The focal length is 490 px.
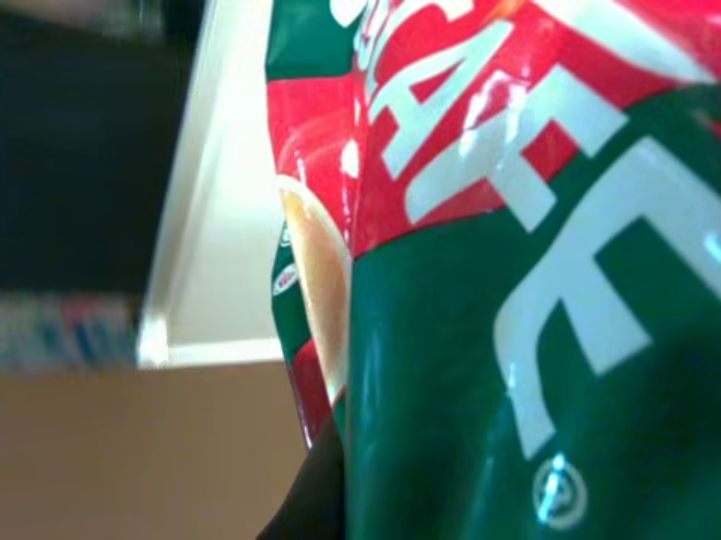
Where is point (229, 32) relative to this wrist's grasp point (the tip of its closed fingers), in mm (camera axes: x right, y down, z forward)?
(-111, -226, 305)

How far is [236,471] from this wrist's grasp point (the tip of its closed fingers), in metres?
0.625

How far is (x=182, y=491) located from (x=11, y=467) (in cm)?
18.4

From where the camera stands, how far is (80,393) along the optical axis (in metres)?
0.644

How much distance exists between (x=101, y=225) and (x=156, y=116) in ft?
0.552

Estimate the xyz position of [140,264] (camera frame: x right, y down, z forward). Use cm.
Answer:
(-29.3, -0.7, 67.2)

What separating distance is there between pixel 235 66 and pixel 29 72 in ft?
0.727

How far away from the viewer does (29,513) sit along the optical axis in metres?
0.544

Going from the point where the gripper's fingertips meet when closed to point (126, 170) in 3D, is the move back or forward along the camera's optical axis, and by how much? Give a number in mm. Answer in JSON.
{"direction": "forward", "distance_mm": 475}

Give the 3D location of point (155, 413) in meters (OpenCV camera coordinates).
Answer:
(-0.270, 0.190, 0.662)

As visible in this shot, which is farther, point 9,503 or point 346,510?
point 9,503

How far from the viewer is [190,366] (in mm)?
723

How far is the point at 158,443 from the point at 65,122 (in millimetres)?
396

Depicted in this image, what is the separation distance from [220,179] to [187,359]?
331 millimetres

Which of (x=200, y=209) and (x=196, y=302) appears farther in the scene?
(x=196, y=302)

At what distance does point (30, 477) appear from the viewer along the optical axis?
566 mm

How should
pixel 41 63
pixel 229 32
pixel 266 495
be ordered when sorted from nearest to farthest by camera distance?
pixel 229 32 → pixel 41 63 → pixel 266 495

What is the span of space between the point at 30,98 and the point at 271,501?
21.12 inches

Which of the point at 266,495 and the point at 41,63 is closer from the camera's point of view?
the point at 41,63

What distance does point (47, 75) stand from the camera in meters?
0.490

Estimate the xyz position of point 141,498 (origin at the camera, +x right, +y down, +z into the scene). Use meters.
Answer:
(-0.257, 0.271, 0.591)

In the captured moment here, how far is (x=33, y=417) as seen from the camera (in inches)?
23.89

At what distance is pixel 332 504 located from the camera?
2.61 inches

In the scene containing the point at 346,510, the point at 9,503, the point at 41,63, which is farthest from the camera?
the point at 9,503

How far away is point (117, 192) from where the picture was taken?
0.587m

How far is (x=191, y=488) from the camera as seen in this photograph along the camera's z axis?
0.619 meters

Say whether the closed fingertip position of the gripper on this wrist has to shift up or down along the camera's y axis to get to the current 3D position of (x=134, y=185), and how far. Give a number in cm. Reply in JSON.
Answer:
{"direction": "up", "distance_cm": 13.3}
